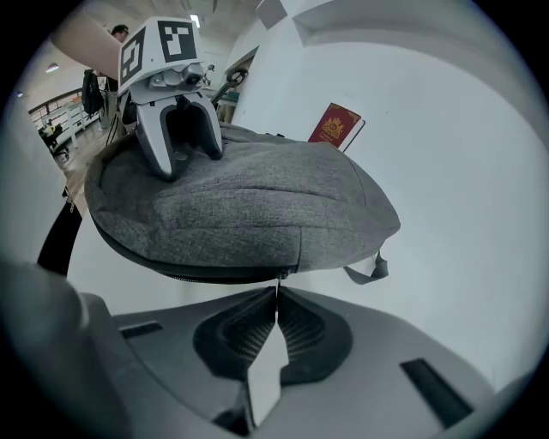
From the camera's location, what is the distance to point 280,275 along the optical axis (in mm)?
109

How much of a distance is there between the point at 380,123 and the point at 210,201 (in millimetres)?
501

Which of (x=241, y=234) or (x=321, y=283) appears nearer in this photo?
(x=241, y=234)

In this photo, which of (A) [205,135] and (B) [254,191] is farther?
(A) [205,135]

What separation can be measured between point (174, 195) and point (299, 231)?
118 mm

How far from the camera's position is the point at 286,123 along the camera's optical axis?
669mm

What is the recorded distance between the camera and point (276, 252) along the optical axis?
0.092m

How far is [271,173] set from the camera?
12.6 centimetres

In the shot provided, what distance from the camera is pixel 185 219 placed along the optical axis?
0.091m

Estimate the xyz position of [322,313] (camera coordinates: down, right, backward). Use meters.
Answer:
(0.048, 0.024, -0.057)

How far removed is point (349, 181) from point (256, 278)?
16.7 centimetres

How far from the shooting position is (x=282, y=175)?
0.419 feet

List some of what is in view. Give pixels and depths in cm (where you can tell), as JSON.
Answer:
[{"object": "loose strap", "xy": [378, 270]}, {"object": "red booklet", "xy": [337, 127], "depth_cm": 36.5}]

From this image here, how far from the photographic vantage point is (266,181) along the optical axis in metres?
0.119

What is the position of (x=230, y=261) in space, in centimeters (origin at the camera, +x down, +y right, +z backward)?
(2.9, -3.3, -8.8)

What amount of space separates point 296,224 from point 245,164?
0.281 ft

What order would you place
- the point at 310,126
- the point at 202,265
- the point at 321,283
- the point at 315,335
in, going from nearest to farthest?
the point at 315,335 < the point at 202,265 < the point at 321,283 < the point at 310,126

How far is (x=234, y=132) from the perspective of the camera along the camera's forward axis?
256 millimetres
